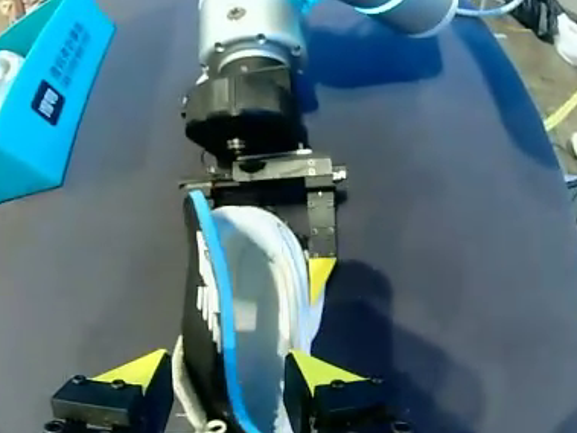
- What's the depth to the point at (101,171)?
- Roughly 36.3 centimetres.
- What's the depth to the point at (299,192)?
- Roughly 26.1 centimetres.
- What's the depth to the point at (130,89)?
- Roughly 41.2 centimetres.
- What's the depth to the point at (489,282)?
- Roughly 25.2 centimetres.
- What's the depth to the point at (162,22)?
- Roughly 46.7 centimetres.
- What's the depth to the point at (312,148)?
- Roughly 32.4 centimetres.
